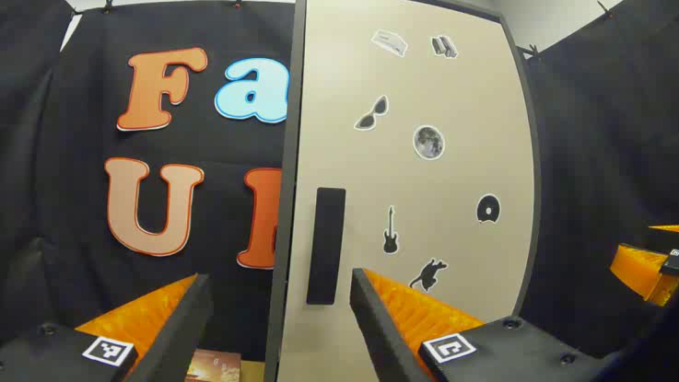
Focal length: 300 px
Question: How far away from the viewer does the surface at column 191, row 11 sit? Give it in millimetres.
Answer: 761 millimetres

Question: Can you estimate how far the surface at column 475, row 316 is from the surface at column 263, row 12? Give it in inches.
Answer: 44.3 inches

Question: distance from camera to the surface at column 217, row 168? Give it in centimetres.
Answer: 71.6 centimetres

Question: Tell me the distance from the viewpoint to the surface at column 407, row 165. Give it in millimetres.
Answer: 342 millimetres

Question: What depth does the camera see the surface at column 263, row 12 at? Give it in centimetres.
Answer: 82.9 centimetres

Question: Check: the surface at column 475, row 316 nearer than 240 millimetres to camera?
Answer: no

